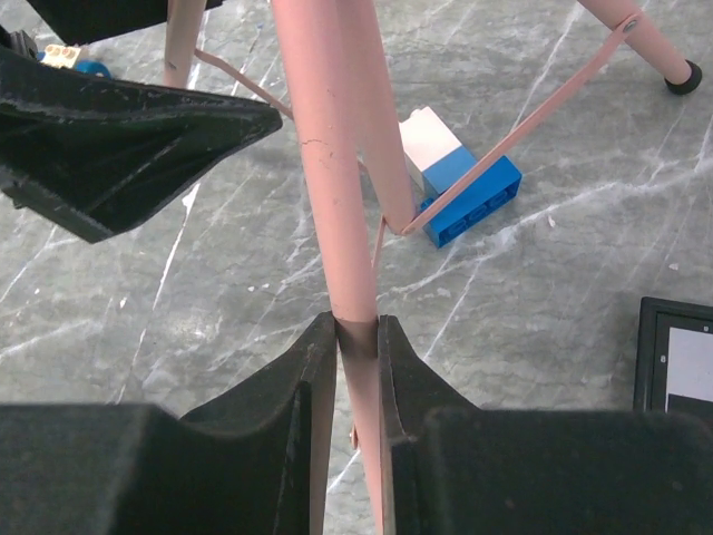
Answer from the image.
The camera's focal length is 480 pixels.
The distance separating the surface at x=79, y=395 and the surface at x=703, y=382 is roughly 39.0 cm.
Comparing the surface at x=703, y=382 and the surface at x=603, y=303, the more distant object is the surface at x=603, y=303.
Straight-line distance, the surface at x=603, y=303 to the surface at x=184, y=351: 27.6 cm.
The distance between the lens and the surface at x=184, y=351 is 33.6 cm.
The estimated depth of the surface at x=329, y=379 from the camera is 11.2 cm.
Taking depth into account, the surface at x=6, y=260 and the surface at x=329, y=379 are 38.8 cm apart.
Seen from the camera, the surface at x=469, y=75 lies at a depth of 35.4 cm.
